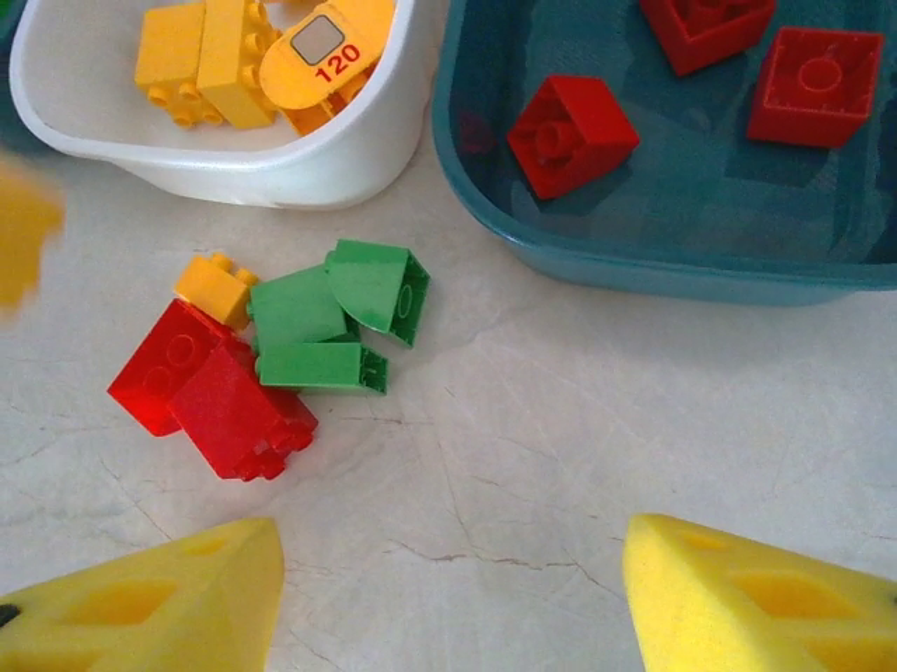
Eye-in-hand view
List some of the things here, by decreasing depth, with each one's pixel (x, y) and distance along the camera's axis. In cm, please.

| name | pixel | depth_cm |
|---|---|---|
| yellow toy block | [167, 67] | 23.7 |
| yellow toy block | [237, 37] | 23.2 |
| yellow toy block | [210, 286] | 23.2 |
| white plastic container | [72, 65] | 23.0 |
| red toy block | [182, 339] | 22.0 |
| green toy block | [299, 307] | 22.0 |
| yellow toy block | [324, 60] | 21.9 |
| teal plastic bin | [700, 210] | 20.4 |
| red toy block | [573, 132] | 19.9 |
| green toy block | [304, 367] | 19.7 |
| red toy block | [245, 430] | 19.6 |
| green toy block | [383, 289] | 19.6 |
| red toy block | [816, 87] | 18.6 |

